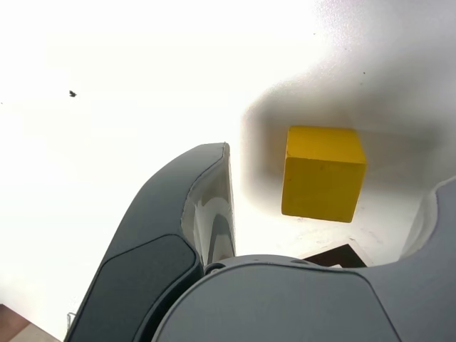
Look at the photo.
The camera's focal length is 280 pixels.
Find the true width of the cube. No need to be exact. Don't use digits. Four centimetres.
